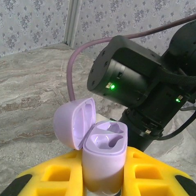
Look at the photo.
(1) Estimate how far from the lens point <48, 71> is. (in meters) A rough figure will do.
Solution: Somewhere near 0.56 m.
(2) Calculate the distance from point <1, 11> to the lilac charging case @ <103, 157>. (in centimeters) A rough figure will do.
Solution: Around 61 cm, point to point.
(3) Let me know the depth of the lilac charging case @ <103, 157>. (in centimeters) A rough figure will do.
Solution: It's about 6 cm away.
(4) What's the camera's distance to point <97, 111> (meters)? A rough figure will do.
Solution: 0.47 m.
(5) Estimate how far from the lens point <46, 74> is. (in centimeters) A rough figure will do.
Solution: Point <46, 74> sits about 54 cm away.
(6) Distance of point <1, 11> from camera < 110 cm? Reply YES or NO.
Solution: YES.
